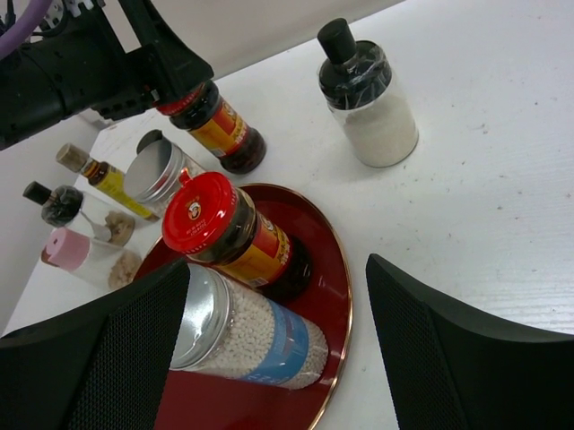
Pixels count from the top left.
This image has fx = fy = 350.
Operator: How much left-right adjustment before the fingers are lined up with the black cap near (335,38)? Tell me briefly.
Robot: Roughly 0.041 m to the right.
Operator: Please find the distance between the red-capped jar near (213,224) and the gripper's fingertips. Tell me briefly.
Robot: The fingertips are 0.103 m from the red-capped jar near (213,224).
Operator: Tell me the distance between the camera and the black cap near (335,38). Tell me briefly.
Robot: Close to 0.260 m.
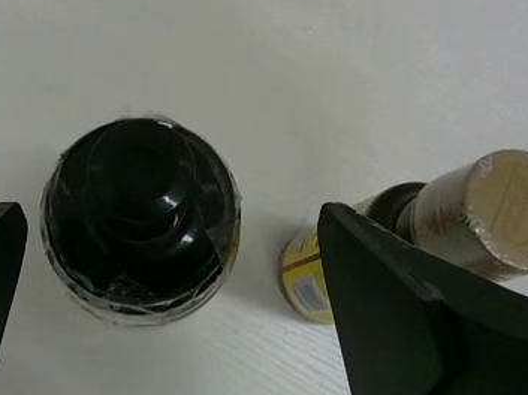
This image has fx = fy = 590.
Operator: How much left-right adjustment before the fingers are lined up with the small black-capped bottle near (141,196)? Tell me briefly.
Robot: Roughly 0.006 m to the left.
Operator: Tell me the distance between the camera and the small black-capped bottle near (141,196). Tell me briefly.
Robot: Close to 0.133 m.
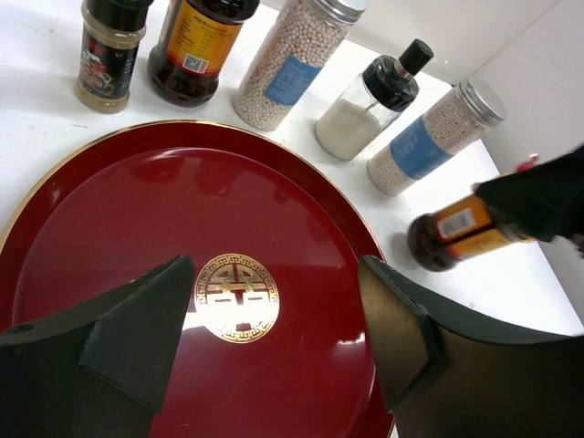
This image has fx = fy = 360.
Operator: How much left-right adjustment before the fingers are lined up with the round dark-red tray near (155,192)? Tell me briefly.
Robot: Roughly 0.097 m to the left.
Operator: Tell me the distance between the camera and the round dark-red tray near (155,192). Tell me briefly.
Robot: Close to 0.279 m.
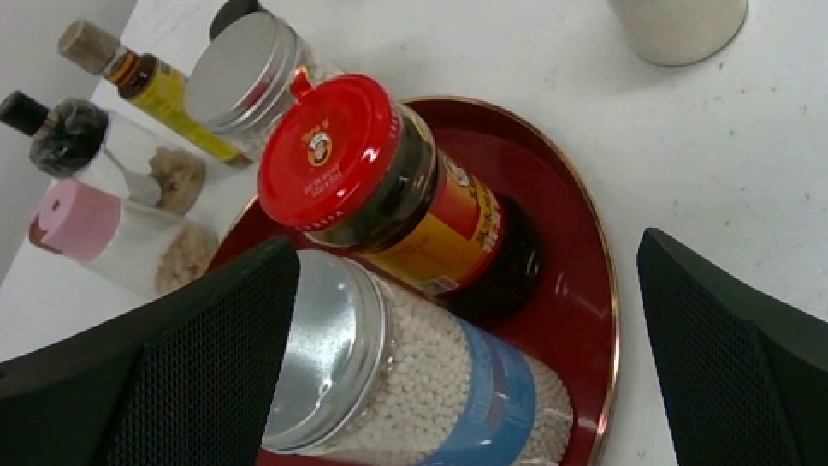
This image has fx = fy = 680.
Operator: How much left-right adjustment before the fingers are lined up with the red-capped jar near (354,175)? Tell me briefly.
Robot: Roughly 0.042 m to the left.
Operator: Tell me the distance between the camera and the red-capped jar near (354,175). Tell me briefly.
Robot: Close to 0.240 m.
